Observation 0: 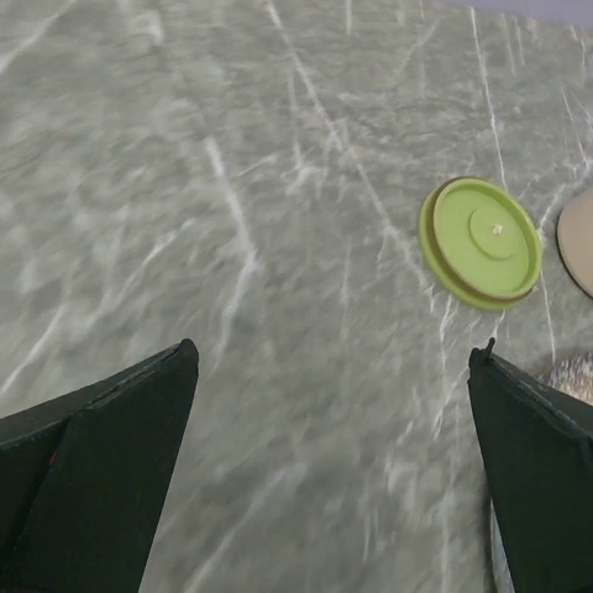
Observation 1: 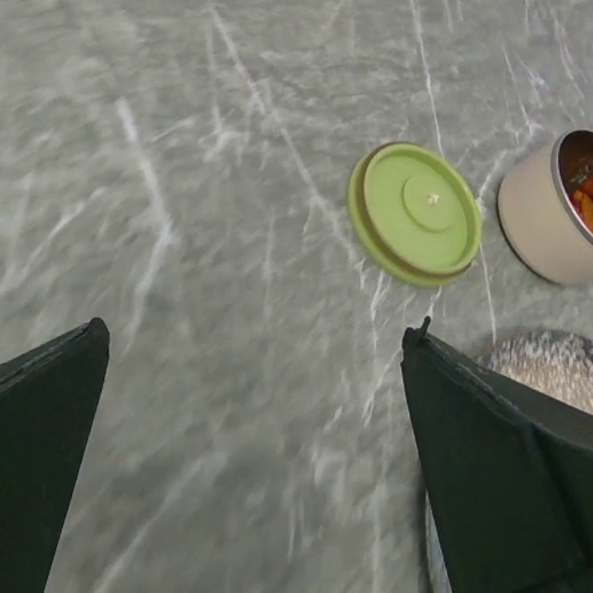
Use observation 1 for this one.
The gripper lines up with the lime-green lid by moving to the right.
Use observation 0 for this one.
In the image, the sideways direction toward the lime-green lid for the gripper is right.
